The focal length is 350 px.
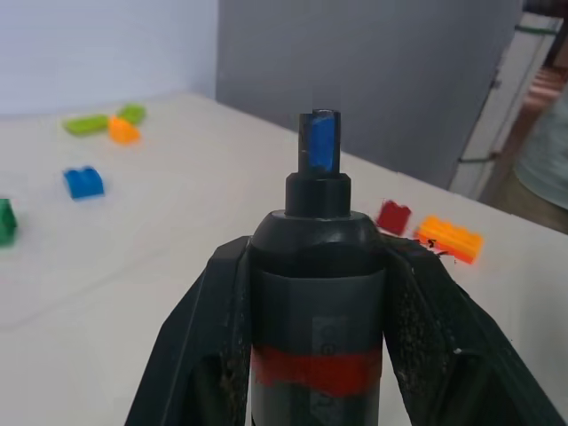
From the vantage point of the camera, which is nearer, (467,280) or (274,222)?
(274,222)

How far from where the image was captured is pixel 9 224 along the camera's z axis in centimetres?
28.4

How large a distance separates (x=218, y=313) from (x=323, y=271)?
2.4cm

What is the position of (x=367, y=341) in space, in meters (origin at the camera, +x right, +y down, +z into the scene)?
(0.019, 0.029, 0.080)

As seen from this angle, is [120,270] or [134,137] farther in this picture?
[134,137]

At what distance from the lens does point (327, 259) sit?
7.6cm

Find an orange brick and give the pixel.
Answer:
(450, 238)

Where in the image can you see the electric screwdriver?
[319,266]

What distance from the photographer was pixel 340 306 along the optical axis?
7.6cm

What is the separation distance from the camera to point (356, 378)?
80 millimetres

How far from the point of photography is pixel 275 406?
8.6cm

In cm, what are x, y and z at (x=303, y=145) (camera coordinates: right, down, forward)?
(0.4, -1.6, 8.1)

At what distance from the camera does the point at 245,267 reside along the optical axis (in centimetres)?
8.0

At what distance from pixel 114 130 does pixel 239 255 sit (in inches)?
18.86

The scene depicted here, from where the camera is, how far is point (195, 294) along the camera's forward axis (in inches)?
2.77

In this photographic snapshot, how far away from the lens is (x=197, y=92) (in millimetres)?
752

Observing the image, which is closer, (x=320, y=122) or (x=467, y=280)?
(x=320, y=122)
